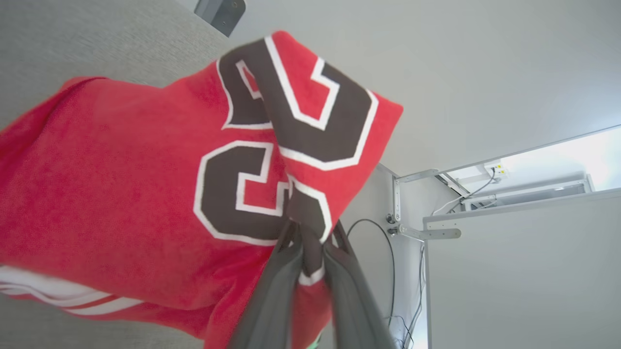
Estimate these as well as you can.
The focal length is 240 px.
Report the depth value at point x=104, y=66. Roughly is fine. 0.20 metres
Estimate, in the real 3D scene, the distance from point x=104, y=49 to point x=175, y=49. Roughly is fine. 0.07 metres
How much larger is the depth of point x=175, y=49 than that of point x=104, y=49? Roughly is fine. 0.05 metres
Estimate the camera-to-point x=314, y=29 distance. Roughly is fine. 0.55 metres
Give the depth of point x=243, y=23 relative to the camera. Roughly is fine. 0.55 metres
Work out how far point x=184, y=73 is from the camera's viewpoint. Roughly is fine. 0.25 metres
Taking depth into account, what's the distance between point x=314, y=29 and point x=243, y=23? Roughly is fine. 0.17 metres
